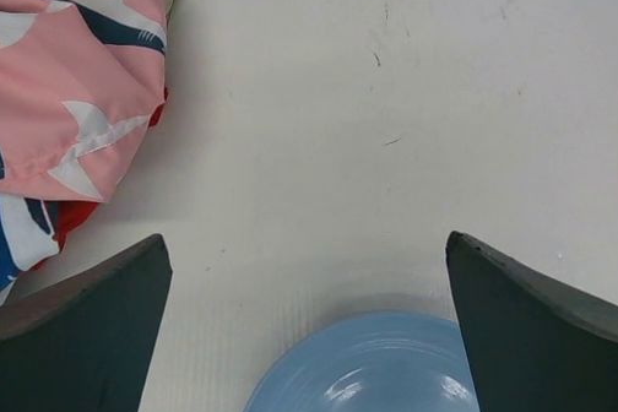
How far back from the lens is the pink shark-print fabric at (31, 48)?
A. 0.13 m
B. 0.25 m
B
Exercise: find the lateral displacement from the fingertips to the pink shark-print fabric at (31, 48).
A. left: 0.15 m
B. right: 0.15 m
A
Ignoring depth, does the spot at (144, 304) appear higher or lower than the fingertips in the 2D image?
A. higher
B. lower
B
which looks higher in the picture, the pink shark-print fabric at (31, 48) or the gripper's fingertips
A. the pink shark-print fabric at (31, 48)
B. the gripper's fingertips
A
